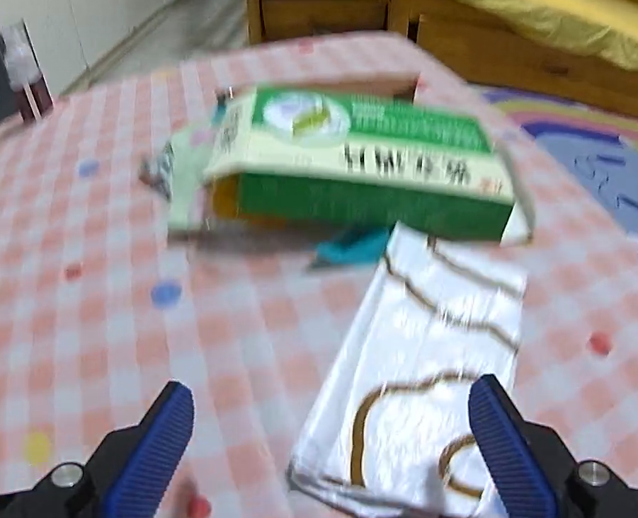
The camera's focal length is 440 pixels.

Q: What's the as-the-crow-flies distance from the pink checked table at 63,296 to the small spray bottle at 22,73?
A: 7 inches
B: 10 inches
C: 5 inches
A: B
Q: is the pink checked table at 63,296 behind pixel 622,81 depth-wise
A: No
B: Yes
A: A
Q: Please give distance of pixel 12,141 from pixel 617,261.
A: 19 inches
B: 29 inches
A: A
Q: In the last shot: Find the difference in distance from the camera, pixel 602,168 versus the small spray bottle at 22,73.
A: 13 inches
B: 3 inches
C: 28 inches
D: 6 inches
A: C
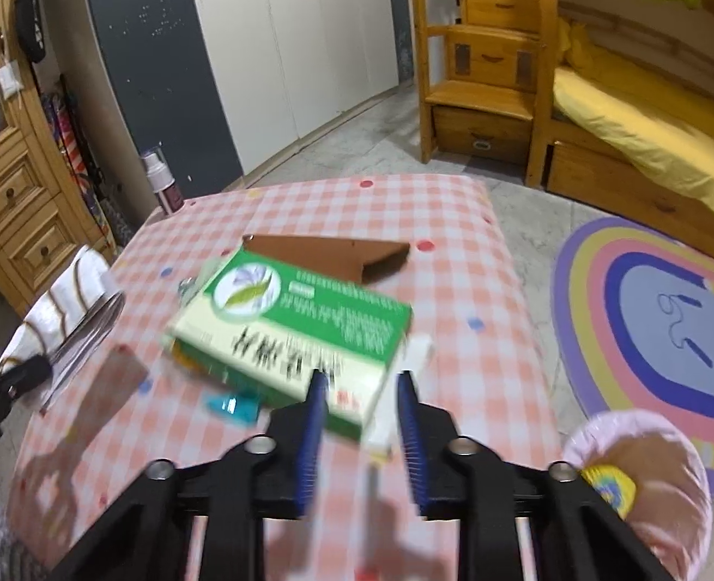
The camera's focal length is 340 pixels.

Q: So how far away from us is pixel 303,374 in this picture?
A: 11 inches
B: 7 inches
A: B
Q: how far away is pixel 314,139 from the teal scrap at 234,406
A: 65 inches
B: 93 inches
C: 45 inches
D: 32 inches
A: A
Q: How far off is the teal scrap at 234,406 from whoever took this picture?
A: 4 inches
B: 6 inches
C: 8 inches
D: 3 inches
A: C
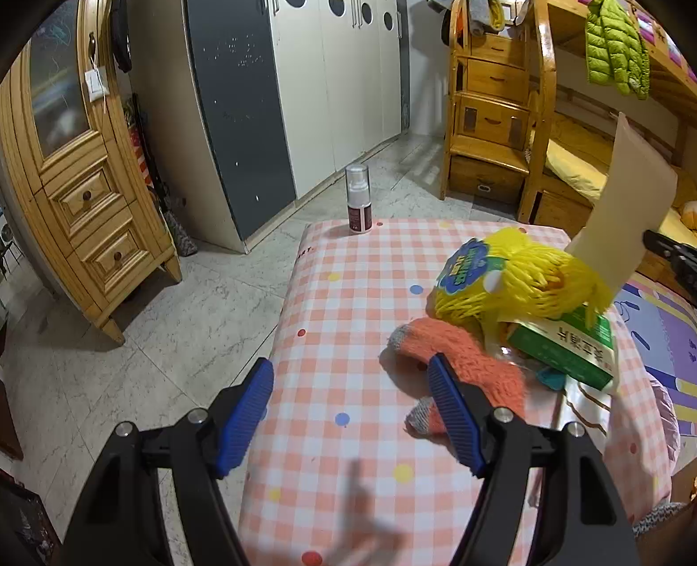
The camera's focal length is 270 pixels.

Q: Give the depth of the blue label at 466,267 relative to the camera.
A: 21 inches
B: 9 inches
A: B
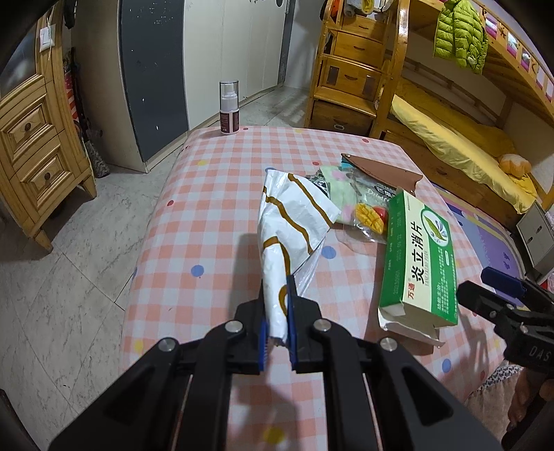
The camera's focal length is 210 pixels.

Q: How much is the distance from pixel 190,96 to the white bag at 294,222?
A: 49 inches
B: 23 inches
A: A
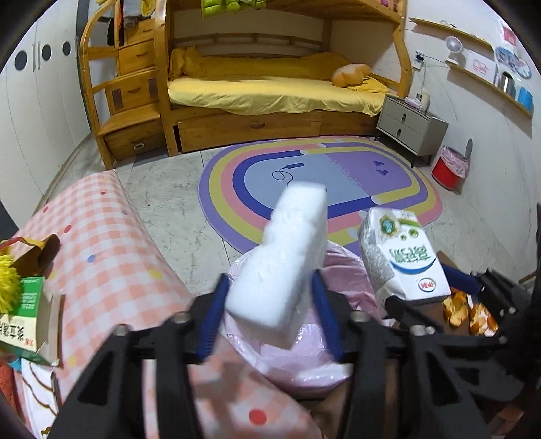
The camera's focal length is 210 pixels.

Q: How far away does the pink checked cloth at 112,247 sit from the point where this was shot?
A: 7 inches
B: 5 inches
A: A
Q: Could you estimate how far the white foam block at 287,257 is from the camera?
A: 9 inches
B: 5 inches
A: B
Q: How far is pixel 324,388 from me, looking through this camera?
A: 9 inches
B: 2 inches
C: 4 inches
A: A
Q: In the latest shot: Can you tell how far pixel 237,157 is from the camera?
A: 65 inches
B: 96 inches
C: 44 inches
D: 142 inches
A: C
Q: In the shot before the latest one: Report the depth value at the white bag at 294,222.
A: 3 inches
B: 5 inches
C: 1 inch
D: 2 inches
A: B
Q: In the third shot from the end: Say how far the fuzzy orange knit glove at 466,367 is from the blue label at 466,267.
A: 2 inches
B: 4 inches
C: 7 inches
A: B
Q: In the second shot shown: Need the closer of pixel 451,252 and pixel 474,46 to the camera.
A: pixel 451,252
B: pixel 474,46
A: A
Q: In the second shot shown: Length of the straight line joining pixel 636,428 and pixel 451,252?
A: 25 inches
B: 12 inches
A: B
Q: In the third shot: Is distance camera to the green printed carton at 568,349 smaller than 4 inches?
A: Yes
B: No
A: B
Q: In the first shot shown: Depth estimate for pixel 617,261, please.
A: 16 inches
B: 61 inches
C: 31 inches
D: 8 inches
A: D
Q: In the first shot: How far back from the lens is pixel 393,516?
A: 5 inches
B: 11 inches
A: A
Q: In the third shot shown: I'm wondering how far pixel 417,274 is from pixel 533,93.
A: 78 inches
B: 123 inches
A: A
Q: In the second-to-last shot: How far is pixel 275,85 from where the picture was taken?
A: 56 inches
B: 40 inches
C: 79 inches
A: C
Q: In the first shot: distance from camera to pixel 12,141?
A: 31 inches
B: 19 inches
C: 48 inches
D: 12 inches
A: D
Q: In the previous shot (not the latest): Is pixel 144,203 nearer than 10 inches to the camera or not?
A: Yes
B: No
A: B
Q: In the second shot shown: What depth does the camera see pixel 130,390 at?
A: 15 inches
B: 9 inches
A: B
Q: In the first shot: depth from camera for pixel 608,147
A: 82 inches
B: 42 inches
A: B
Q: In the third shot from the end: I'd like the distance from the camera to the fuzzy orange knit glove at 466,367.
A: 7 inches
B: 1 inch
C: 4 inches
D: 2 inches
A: A
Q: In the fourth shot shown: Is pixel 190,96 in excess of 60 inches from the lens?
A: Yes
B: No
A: B
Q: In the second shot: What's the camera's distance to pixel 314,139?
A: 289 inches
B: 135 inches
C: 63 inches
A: C
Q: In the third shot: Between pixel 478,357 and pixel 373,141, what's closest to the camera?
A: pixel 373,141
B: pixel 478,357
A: B
